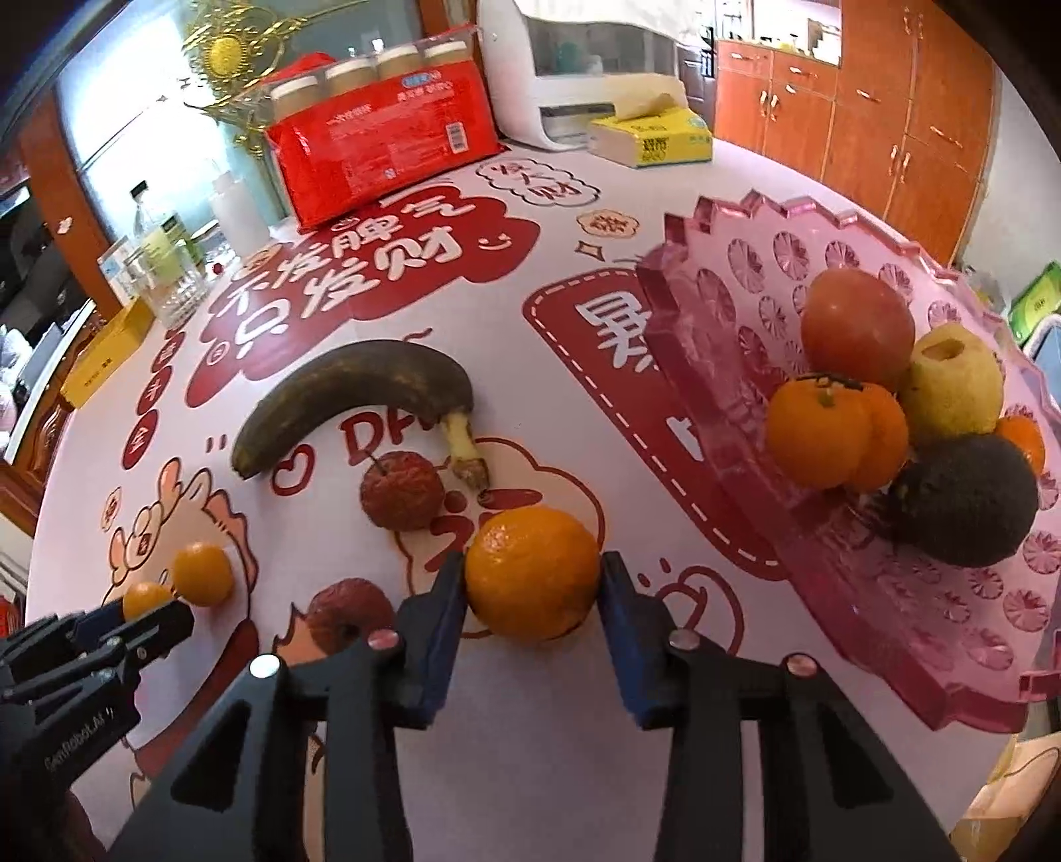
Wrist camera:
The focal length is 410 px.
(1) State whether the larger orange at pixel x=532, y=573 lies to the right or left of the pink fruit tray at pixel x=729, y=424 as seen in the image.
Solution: left
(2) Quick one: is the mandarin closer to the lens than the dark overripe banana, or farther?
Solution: closer
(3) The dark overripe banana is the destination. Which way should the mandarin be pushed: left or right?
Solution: left
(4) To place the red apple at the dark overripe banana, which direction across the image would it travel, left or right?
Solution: left
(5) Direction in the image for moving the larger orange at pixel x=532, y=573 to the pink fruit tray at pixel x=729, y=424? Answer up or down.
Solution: up
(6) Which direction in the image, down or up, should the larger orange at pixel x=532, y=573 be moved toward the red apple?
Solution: up
